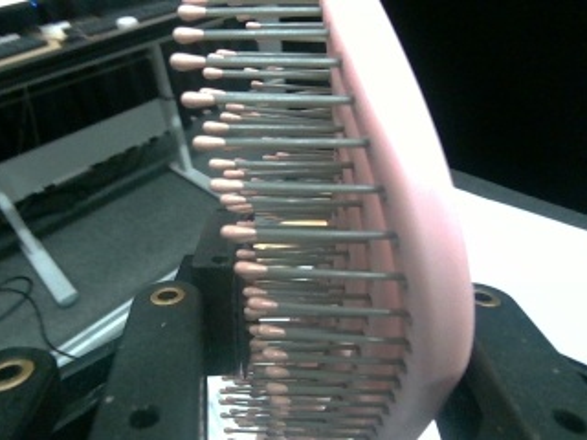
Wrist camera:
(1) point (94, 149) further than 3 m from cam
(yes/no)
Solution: no
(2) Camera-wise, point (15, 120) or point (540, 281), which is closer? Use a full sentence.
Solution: Looking at point (15, 120) and point (540, 281), the camera sits closer to point (540, 281).
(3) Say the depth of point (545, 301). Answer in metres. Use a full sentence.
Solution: From where the picture was taken, point (545, 301) is about 0.44 m away.
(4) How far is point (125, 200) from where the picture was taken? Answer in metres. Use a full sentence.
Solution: In camera coordinates, point (125, 200) has a depth of 1.84 m.
